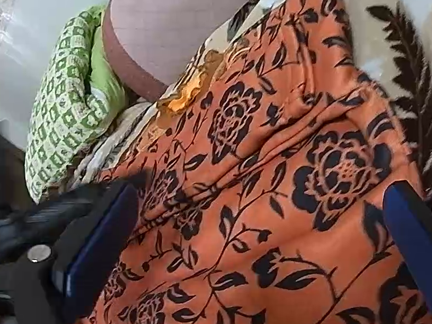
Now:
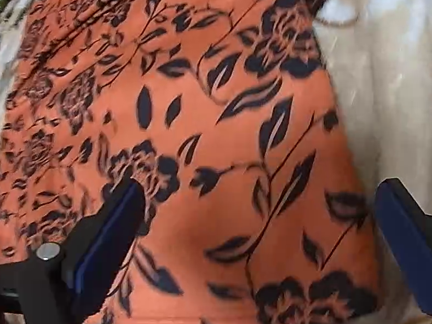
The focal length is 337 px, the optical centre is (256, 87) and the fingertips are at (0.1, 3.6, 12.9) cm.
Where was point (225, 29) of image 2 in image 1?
[326, 301]
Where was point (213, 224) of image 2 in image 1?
out of view
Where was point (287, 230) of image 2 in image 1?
out of view
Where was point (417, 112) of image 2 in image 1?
out of view
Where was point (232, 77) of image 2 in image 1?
out of view
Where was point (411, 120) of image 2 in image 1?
out of view
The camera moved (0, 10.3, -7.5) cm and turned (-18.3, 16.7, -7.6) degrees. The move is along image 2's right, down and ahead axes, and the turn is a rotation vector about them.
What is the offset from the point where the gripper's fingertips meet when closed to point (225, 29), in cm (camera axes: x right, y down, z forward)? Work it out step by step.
Same point in image 1: (326, 301)
Lens distortion: too large to triangulate
Estimated depth ≈ 25.0 cm
Right of the camera = (x − centre x) × depth / focal length = (225 − 256) × 25.0 / 337 = -2.3 cm
Down from the camera = (y − centre y) × depth / focal length = (29 − 87) × 25.0 / 337 = -4.3 cm
From the fingertips = (right, down, depth) − fingertips = (-2.3, -4.3, 25.0) − (0.1, 3.6, 12.9) = (-2.4, -7.9, 12.1) cm
Between the fingers? no
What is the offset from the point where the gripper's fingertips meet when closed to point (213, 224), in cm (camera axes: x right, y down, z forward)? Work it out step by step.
Same point in image 1: out of view, so can't triangulate
Estimated depth ≈ 19.2 cm
Right of the camera ≈ -2.6 cm
Down from the camera ≈ 8.3 cm
From the fingertips = (right, down, depth) − fingertips = (-2.6, 8.3, 19.2) − (0.1, 3.6, 12.9) = (-2.7, 4.7, 6.3) cm
Between the fingers? no
